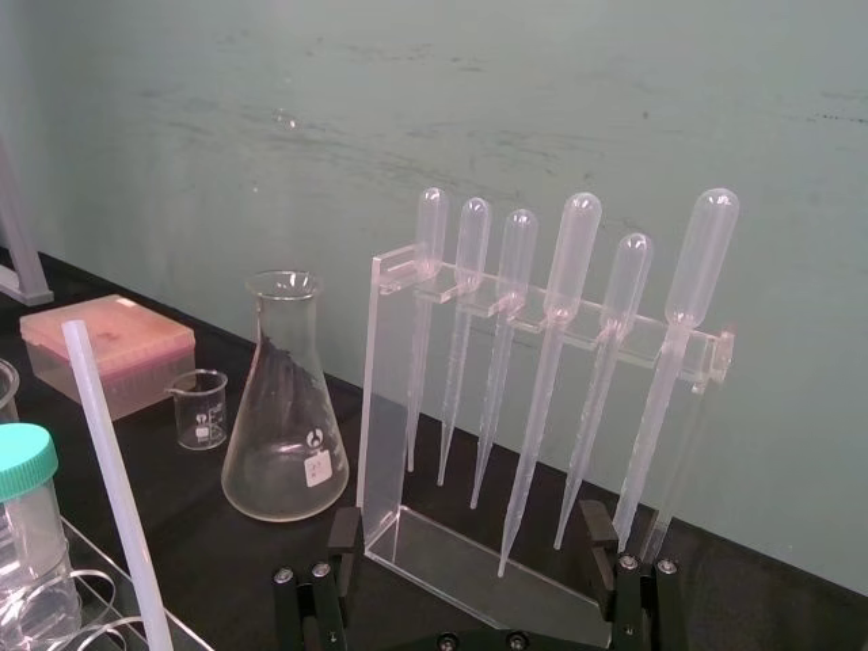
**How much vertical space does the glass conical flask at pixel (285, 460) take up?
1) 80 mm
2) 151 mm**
2)

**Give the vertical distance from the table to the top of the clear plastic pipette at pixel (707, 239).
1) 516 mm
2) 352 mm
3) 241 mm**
3)

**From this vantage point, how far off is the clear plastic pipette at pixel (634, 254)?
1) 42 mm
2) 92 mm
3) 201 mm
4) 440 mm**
3)

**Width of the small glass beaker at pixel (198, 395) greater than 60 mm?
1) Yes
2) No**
2)

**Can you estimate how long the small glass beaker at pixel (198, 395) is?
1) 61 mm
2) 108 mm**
1)

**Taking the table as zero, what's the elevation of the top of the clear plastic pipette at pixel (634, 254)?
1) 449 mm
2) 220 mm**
2)

